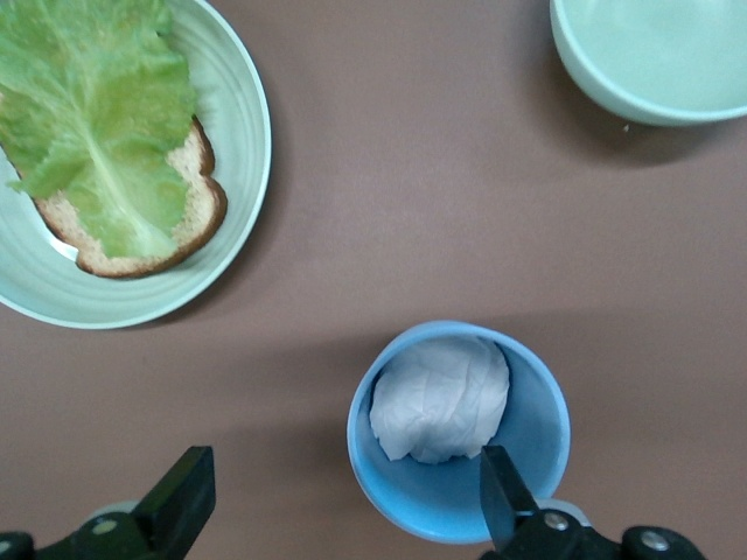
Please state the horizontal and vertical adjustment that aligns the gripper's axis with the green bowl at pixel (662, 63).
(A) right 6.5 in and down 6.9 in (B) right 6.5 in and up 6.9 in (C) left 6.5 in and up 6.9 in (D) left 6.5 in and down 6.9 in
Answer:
(B)
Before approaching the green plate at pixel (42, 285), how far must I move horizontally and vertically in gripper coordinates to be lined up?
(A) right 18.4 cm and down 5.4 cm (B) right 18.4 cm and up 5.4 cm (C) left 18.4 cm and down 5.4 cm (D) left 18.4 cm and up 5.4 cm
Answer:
(D)
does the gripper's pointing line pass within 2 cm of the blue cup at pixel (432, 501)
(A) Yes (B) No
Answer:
(B)
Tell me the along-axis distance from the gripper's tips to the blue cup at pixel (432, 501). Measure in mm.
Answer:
17 mm
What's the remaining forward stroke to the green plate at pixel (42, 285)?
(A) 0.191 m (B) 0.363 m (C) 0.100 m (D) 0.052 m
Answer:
(C)
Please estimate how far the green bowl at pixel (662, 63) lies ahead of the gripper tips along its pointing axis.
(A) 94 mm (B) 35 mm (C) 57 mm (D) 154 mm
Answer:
(A)
